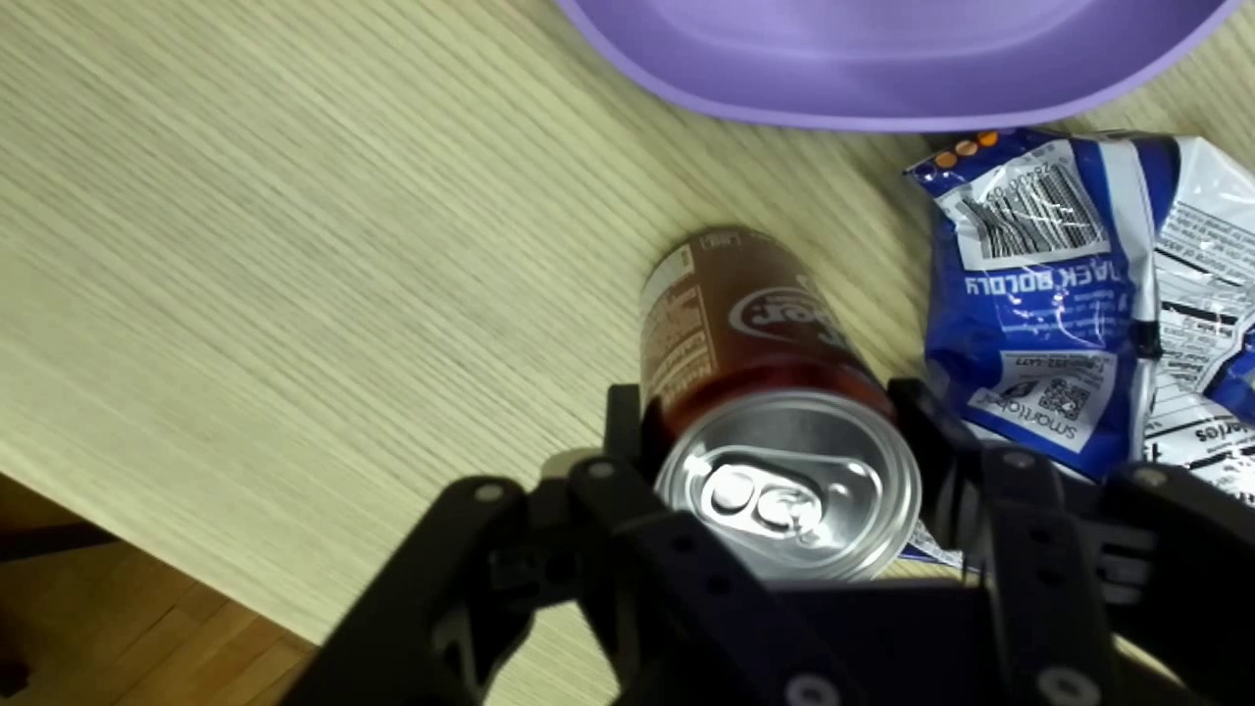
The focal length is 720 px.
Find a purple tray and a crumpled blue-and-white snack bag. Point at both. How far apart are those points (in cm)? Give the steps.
Purple tray: pixel (882, 113), depth: about 18.4 cm
Crumpled blue-and-white snack bag: pixel (1039, 315), depth: about 20.0 cm
Offset across the image: about 7.1 cm
Depth offset = 20.0 - 18.4 = 1.6 cm
Total distance = sqrt(offset across the image^2 + depth offset^2) = sqrt(7.1^2 + 1.6^2) = 7.3 cm
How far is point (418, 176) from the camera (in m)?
0.218
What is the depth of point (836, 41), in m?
0.200
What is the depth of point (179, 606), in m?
1.263
